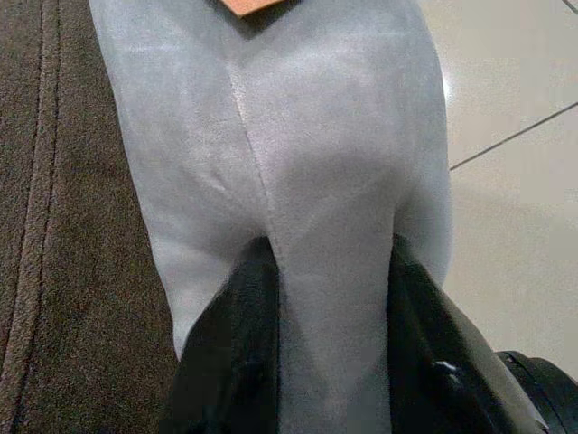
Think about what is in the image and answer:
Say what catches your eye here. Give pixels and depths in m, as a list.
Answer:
- grey pillow (298, 172): 0.071 m

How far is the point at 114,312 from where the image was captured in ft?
0.378

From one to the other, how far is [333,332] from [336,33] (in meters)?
0.060

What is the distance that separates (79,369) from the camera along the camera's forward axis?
0.342 ft

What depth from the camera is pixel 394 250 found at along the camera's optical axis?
0.253 feet

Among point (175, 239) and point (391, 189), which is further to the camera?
point (175, 239)

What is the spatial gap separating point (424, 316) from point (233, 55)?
0.062m

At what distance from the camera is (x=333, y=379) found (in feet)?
0.244

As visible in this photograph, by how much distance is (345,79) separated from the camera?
0.240 feet

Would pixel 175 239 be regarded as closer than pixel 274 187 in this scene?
No

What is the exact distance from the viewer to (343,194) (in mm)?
73

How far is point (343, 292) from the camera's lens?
7.4cm

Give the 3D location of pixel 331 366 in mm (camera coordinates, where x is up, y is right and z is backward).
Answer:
(-30, 8, -74)

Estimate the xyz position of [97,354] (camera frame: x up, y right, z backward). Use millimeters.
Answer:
(-41, -57, -108)

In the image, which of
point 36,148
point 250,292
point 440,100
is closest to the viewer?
point 250,292

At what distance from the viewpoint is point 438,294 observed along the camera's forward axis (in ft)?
0.220

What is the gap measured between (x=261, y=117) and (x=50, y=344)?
88 mm

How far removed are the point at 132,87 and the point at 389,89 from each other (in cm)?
6.2
